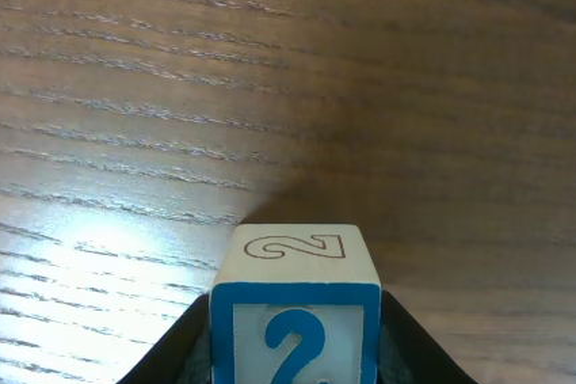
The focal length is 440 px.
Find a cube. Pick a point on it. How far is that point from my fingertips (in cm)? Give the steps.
Where the fingertips would meet: at (286, 326), depth ≈ 9.5 cm
Cube: at (296, 295), depth ≈ 7.7 cm
Forward = object depth - fingertip depth = 7.7 - 9.5 = -1.8 cm
Right of the fingertips ≈ 0.2 cm
Down from the fingertips ≈ -1.2 cm
Distance = √(forward² + right² + down²) = √((-1.8)² + 0.2² + (-1.2)²) = 2.2 cm
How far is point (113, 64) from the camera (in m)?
0.10
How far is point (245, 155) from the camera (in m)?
0.10
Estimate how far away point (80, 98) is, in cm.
10.3
